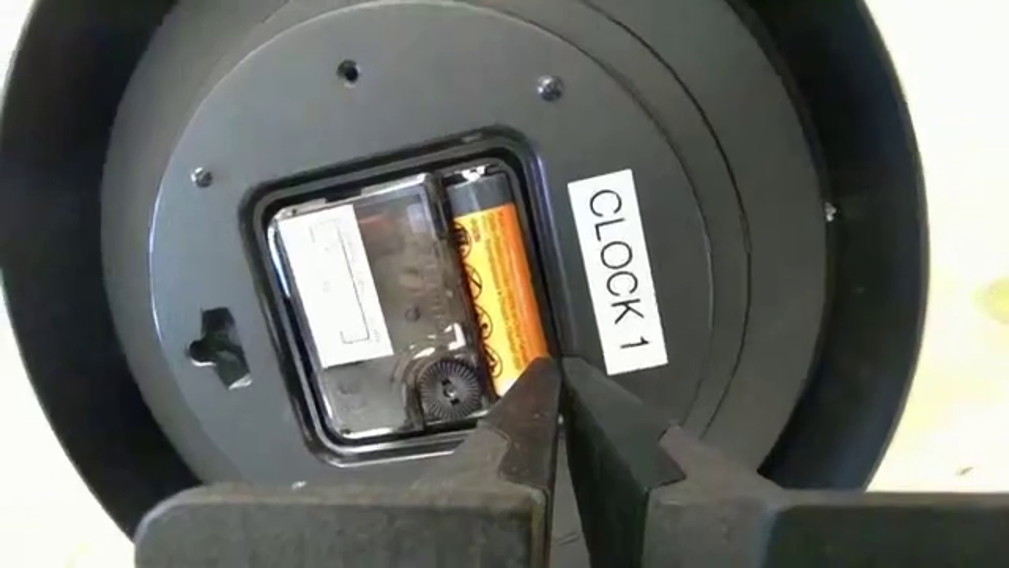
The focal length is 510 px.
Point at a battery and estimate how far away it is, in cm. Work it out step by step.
Location: (497, 292)
Opposite edges: (472, 290), (530, 278)
Size in the image = √((530 - 472)² + (290 - 278)²) = 59 px
True size ≈ 1.2 cm
Distance = focal length × true size / size in the image = 510 × 1.2 / 59 = 10.4 cm
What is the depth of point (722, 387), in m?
0.108
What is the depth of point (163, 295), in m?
0.112
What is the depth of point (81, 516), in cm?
17.7
